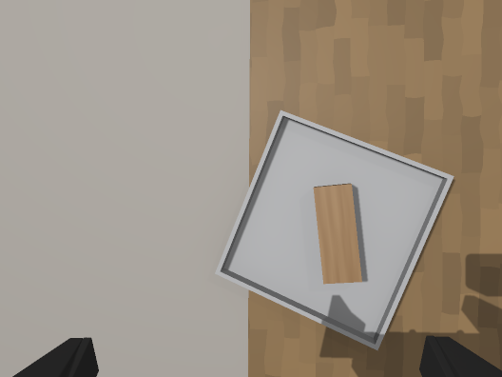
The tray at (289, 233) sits 23.8 centimeters from the gripper's fingertips.
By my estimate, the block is 32.6 centimeters from the camera.
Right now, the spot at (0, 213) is 38.9 centimeters from the gripper tips.
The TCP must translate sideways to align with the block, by 6.6 centimeters right.
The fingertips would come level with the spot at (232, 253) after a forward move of 21.6 centimeters.
